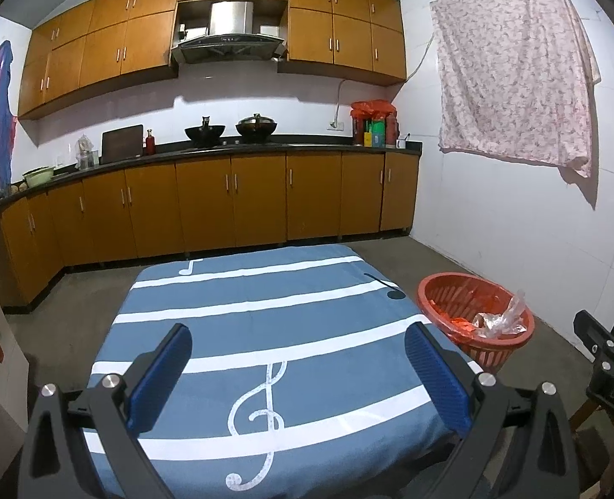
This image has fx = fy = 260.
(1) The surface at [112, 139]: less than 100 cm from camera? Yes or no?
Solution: No.
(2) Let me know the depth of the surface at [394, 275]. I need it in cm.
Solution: About 158.6 cm.
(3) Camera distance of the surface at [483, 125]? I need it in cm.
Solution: About 126.7 cm.
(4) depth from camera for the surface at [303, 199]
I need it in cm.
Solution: About 182.9 cm.
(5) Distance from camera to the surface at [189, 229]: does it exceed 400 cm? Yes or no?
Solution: No.
